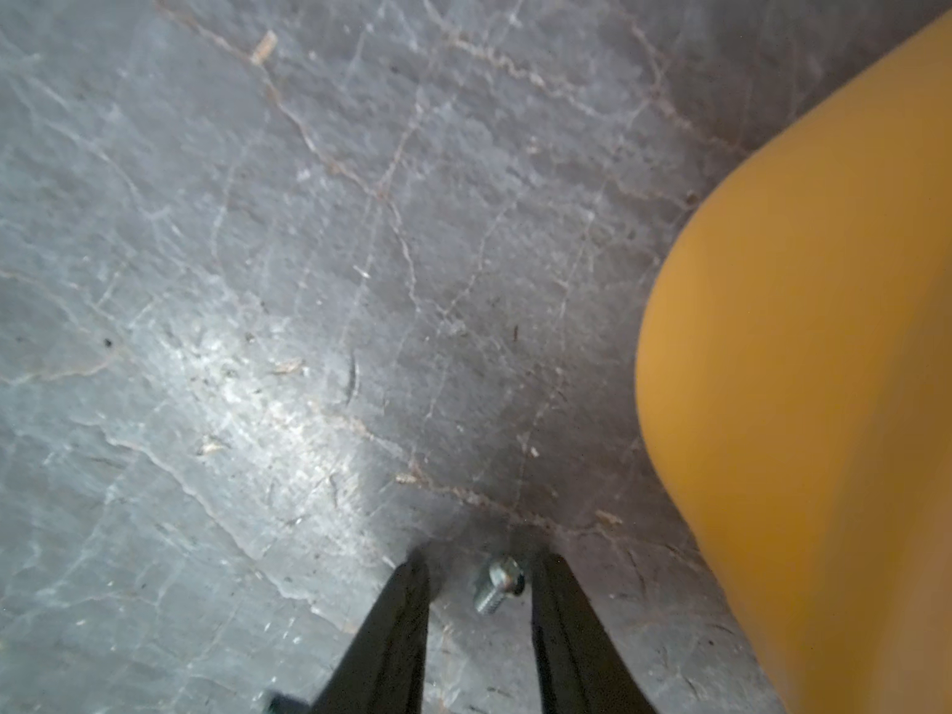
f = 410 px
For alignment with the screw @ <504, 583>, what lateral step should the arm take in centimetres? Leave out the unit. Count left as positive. -0.5
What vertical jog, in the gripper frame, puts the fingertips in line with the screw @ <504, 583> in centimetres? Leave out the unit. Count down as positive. -0.3
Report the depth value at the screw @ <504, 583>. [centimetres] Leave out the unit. 9.4
